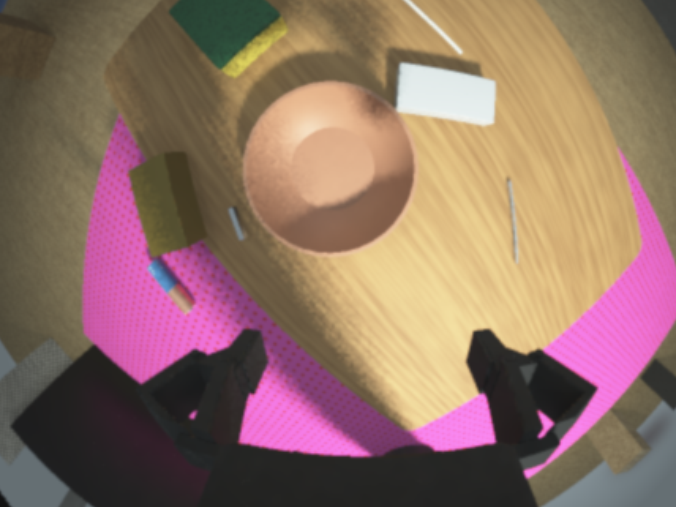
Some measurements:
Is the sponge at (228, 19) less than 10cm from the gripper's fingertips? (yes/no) no
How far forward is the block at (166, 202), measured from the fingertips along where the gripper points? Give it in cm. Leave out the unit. 9.2
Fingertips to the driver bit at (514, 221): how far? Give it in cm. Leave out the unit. 19.5
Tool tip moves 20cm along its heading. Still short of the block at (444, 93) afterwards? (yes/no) no
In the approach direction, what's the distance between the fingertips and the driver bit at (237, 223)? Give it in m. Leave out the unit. 0.122
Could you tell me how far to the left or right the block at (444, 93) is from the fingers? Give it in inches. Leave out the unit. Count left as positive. -2.4
